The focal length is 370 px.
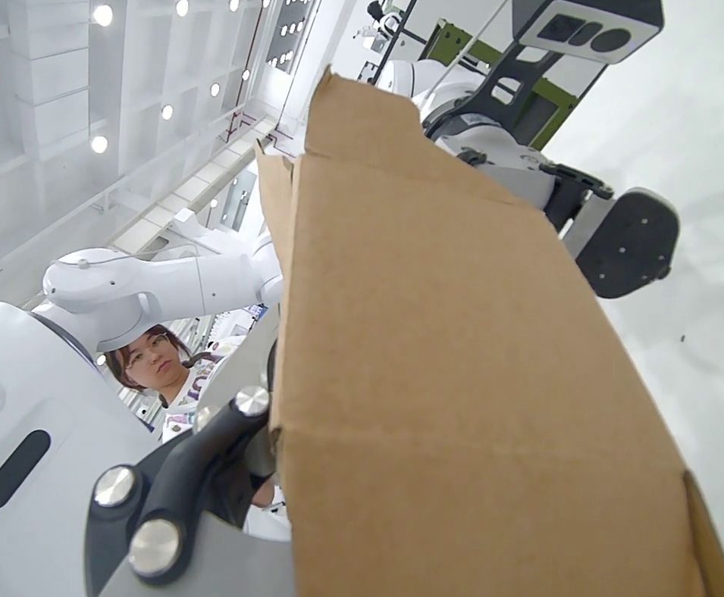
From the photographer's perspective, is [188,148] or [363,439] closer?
[363,439]

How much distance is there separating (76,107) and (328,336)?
17.158ft

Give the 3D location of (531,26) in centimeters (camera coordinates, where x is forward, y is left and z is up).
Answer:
(18.3, -8.7, 13.9)

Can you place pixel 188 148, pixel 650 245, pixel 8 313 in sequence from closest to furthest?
1. pixel 650 245
2. pixel 8 313
3. pixel 188 148

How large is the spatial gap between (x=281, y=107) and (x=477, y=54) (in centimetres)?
597.5

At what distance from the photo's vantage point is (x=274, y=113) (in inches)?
232.05

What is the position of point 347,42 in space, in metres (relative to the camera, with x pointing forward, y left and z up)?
(4.845, 0.188, 3.572)

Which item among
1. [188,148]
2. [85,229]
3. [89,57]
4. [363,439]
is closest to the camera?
[363,439]

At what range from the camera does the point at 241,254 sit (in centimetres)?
53.5

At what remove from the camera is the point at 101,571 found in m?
0.053

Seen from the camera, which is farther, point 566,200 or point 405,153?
point 566,200

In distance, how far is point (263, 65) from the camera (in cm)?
557.5

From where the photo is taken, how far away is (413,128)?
115mm

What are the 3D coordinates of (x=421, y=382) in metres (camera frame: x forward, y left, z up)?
(0.065, -0.010, -0.014)

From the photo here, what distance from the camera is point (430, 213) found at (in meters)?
0.096

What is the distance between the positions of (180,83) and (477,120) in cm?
584.6

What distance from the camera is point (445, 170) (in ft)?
0.353

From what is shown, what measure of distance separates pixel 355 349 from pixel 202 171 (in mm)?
6320

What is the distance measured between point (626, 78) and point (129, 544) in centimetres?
54.2

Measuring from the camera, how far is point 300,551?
0.047 metres

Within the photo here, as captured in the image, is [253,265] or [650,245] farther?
[253,265]

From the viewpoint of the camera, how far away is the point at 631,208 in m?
0.199

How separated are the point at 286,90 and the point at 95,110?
9.527 ft
